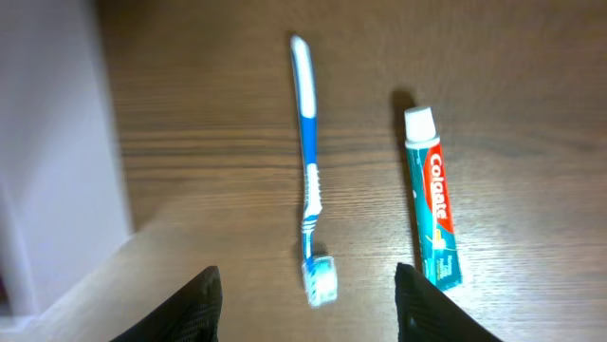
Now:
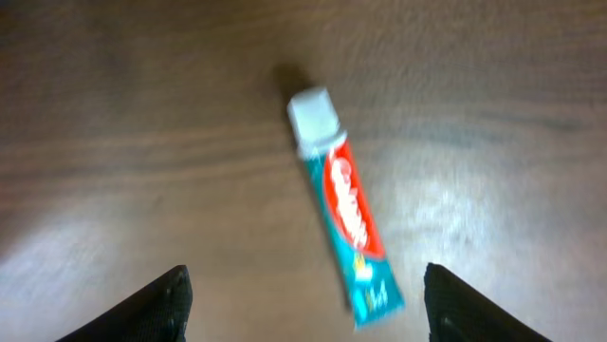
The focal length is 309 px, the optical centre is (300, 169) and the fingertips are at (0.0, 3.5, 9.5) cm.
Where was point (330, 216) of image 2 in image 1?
[423, 195]
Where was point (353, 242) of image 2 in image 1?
[435, 218]
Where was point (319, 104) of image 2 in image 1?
[428, 116]
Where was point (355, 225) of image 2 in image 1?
[438, 205]
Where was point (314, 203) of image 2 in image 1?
[408, 186]
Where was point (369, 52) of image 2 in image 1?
[455, 87]
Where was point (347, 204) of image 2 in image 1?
[435, 188]
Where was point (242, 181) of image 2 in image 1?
[355, 169]
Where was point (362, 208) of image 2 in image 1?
[445, 193]
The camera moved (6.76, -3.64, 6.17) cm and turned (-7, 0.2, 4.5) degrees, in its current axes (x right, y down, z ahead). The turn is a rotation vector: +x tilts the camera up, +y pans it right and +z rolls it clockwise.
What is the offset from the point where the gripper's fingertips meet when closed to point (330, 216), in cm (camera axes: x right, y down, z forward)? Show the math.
Same point in image 1: (423, 195)
Lens distortion: small
With the camera's turn undone = (423, 195) rotated by (7, -0.2, -4.5) degrees = (422, 148)
Shift in x = 422 - 330 = 92 px
Pixels from centre = 422 - 300 = 122 px
Depth = (focal length × move right - pixels from centre × move ahead) / shift = (309 × 6.76 - 122 × 6.17) / 92 = (2088.84 - 752.74) / 92 = 1336.1 / 92 = 14.5 cm
Right of the camera = (x - centre x) × depth / focal length = (330 - 300) × 14.5 / 309 = 1.4 cm
Down from the camera = (y - centre y) × depth / focal length = (216 - 169) × 14.5 / 309 = 2.2 cm
From the fingertips = (right, down, depth) - fingertips = (1.4, 2.2, 14.5) - (0.0, 3.5, 9.5) = (1.4, -1.3, 5.0) cm
Between the fingers? no
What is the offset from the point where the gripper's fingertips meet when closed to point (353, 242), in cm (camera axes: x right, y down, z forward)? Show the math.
Same point in image 1: (435, 218)
Lens distortion: small
With the camera's turn undone = (435, 218) rotated by (7, -0.2, -4.5) degrees = (434, 169)
Shift in x = 434 - 353 = 81 px
Pixels from centre = 434 - 300 = 134 px
Depth = (focal length × move right - pixels from centre × move ahead) / shift = (309 × 6.76 - 134 × 6.17) / 81 = (2088.84 - 826.78) / 81 = 1262.06 / 81 = 15.6 cm
Right of the camera = (x - centre x) × depth / focal length = (353 - 300) × 15.6 / 309 = 2.7 cm
Down from the camera = (y - centre y) × depth / focal length = (242 - 169) × 15.6 / 309 = 3.7 cm
From the fingertips = (right, down, depth) - fingertips = (2.7, 3.7, 15.6) - (0.0, 3.5, 9.5) = (2.7, 0.2, 6.1) cm
Between the fingers? no
